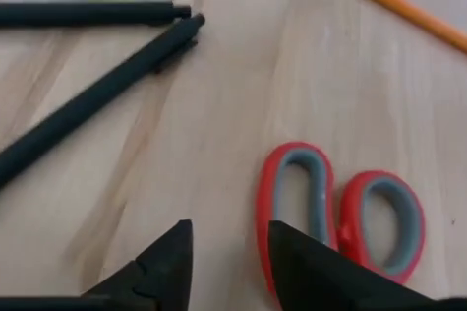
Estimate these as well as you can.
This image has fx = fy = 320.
If the arm reached for the image centre instead of the red-handled scissors, which way would it need to shift to reach the red-handled scissors, right or left? Return JSON.
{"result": "right"}
If this image were spun half a turn, would the gripper appear left of the red-handled scissors? Return JSON.
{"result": "no"}
